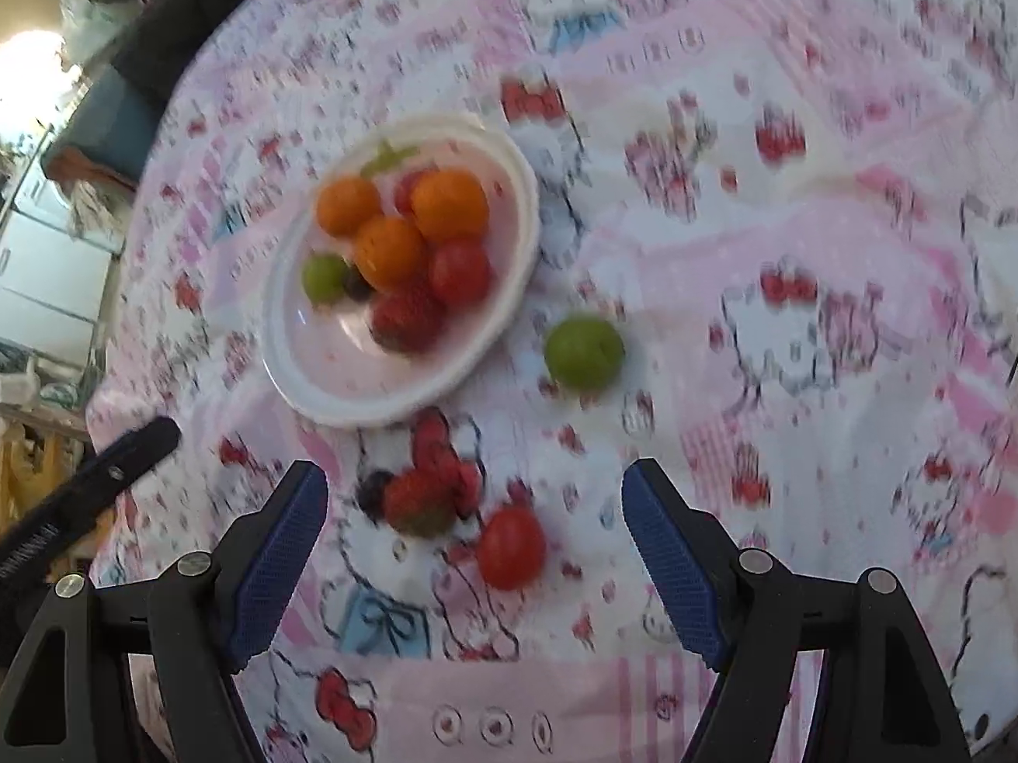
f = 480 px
How far away does the green fruit sit from the point where this was shot (mm)? 185 millimeters.
How far away does the dark grape sit from the point where this was shot (mm)? 224 millimeters.
How far away does the red tomato sit from the point where this was shot (mm)? 168 millimeters.
How far away does the strawberry sit from the point where this was shot (mm)? 195 millimeters.
How far away does the white plate sit from the point where this was shot (mm)? 261 millimeters.
